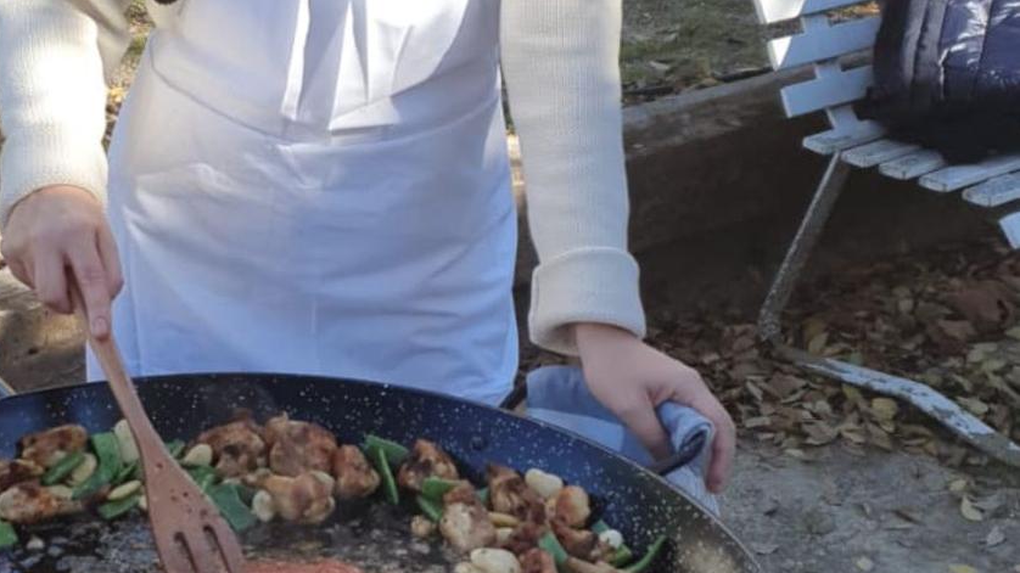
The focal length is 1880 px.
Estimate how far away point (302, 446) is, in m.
1.837
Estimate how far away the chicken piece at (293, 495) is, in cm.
177.8
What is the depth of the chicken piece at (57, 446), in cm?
185.1
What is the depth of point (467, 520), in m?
1.730
